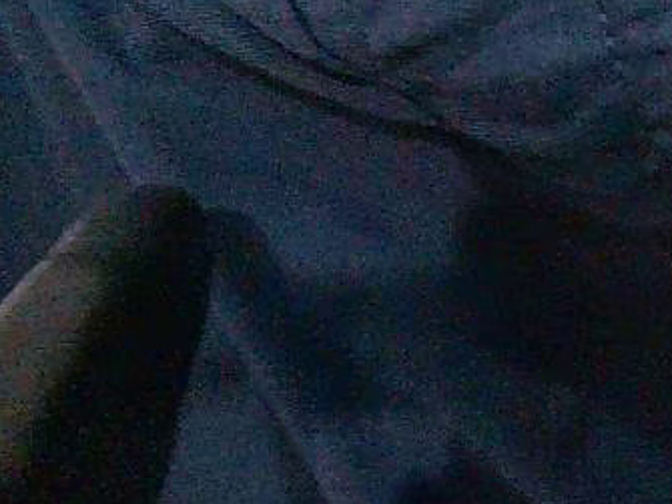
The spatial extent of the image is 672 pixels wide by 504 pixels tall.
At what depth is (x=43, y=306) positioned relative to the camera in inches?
2.78

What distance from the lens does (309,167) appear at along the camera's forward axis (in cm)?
9.9

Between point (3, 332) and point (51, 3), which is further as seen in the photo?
point (51, 3)

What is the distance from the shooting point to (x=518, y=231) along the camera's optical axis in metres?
0.095

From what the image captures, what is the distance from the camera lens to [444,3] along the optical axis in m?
0.067

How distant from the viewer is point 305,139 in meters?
0.098

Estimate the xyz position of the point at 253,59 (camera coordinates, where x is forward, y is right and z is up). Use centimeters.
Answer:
(9.0, -0.9, 2.1)

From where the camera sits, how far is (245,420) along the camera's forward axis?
0.117 m

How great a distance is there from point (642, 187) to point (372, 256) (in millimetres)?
37

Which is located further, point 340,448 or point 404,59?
point 340,448

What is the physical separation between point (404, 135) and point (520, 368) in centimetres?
3.5

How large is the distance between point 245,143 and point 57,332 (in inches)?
1.53

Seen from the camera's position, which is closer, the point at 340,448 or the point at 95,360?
the point at 95,360

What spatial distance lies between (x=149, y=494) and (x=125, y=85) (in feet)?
0.155

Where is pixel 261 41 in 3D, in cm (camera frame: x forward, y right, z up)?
(8.8, -0.8, 2.3)

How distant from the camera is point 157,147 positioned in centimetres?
10.1

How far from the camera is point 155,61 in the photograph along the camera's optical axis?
9.6 centimetres

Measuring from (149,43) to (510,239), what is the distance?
0.048 meters

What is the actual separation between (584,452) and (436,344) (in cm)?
2.3

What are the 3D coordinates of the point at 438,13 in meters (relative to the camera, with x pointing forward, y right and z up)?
(0.068, 0.009, 0.020)

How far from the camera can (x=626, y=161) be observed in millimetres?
71
